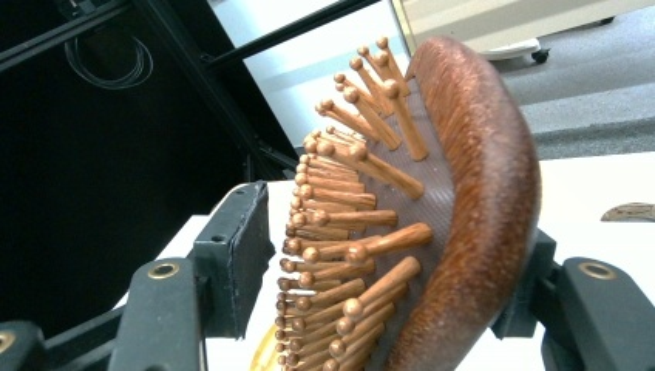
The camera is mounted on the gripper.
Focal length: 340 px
**What distance separates point (362, 37) from the camera?
Options: 6.6 m | 1.3 m | 2.2 m | 3.8 m**
1.3 m

**Estimate the camera's range to point (116, 50).
Options: 0.7 m | 1.2 m**
1.2 m

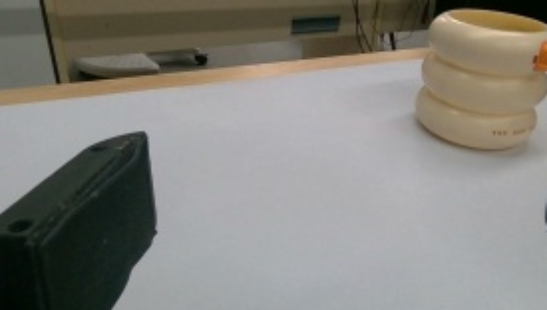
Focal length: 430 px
**What distance separates point (160, 165) from the camera?
Options: 0.6 m | 2.3 m | 0.3 m | 1.2 m**
0.3 m

**Estimate the camera's range to point (227, 108).
Options: 0.6 m | 0.4 m | 0.2 m | 0.3 m**
0.4 m

